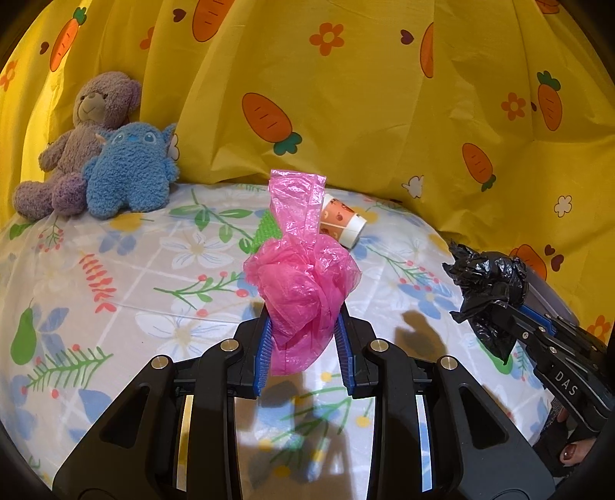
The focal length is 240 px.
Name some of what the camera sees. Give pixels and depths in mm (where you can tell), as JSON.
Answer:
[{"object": "paper cup", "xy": [340, 227], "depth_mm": 345}, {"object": "blue creature", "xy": [131, 169], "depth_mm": 303}, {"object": "brownish-purple bear", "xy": [83, 134]}, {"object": "floral bed", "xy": [115, 292], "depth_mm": 199}, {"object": "green foam net", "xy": [267, 232]}, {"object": "crumpled pink plastic bag", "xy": [302, 284], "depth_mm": 92}]

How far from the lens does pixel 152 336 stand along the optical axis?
0.175 metres

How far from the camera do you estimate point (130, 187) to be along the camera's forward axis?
0.311 meters

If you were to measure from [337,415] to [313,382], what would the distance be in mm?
38

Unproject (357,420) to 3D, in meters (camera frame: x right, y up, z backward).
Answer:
(0.044, -0.146, -0.151)

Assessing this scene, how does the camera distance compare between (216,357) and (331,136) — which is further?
(331,136)

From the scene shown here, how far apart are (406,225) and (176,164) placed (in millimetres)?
478

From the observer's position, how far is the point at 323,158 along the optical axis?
0.484m

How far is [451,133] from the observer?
457 millimetres

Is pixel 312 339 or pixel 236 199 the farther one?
pixel 236 199

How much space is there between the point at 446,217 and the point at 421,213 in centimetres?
11.1

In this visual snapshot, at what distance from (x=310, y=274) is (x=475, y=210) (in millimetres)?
705

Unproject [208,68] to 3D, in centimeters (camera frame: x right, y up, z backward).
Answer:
(-15.8, 29.1, -28.1)

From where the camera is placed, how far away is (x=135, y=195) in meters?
0.318

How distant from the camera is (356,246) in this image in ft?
1.252

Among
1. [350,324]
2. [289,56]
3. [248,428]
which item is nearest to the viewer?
[350,324]

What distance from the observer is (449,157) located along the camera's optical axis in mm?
486

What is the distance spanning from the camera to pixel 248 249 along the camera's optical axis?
322 millimetres
